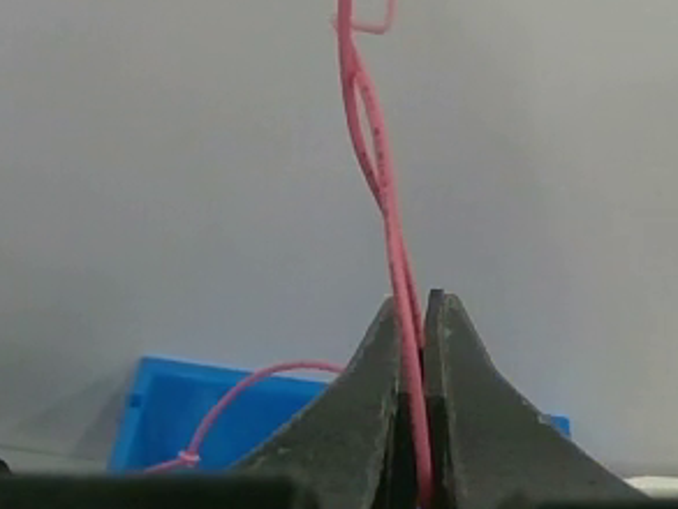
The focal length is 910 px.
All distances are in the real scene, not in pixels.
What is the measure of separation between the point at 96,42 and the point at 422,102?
170 mm

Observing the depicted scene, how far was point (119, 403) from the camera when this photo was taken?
0.681m

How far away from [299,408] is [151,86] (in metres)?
0.258

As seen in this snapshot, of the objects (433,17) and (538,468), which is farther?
(433,17)

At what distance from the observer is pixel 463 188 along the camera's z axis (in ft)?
1.686

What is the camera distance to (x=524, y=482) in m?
0.076

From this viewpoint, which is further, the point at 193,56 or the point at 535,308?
the point at 535,308

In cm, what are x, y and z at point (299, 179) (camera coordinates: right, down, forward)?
(-2.1, -4.3, 52.0)

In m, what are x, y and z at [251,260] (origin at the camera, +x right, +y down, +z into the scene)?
(-0.053, 0.003, 0.569)

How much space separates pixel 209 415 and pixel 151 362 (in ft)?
0.180

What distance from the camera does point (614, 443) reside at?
662 mm

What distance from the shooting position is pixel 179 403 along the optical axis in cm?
64.6

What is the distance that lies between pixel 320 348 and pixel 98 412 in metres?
0.185

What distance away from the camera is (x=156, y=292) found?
597 millimetres

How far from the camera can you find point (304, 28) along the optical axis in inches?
17.86

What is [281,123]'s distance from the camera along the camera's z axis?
0.495 metres

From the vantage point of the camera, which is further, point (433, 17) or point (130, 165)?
point (130, 165)
